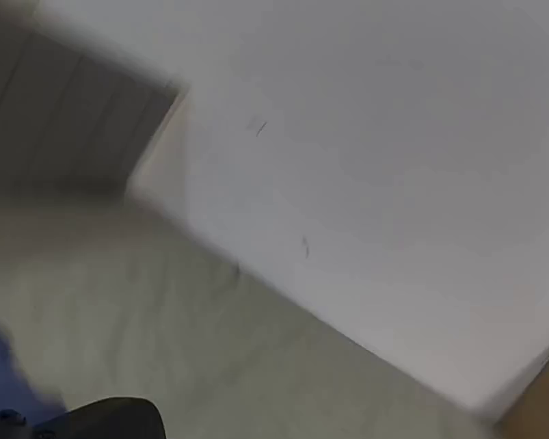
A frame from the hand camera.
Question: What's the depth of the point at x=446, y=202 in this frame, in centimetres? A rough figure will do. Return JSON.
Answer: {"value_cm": 107}

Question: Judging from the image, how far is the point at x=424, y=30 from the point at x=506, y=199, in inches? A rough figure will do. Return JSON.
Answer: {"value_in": 23}

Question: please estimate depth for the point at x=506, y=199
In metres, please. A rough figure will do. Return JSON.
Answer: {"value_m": 1.03}

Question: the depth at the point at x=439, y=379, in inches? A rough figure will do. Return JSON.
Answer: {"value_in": 44}

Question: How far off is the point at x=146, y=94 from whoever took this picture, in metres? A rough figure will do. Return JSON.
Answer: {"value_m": 0.98}

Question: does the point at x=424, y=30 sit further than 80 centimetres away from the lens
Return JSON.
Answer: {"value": true}

